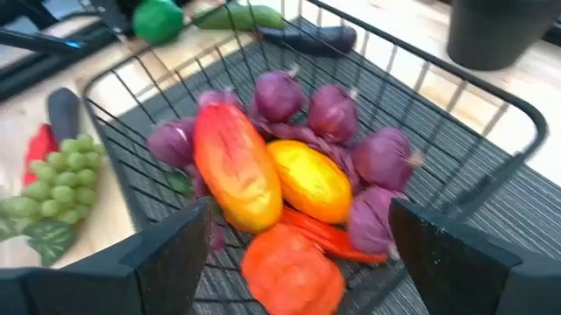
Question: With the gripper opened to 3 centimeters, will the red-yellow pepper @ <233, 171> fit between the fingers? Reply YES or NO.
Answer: NO.

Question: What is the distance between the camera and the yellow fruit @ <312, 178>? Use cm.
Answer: 23.6

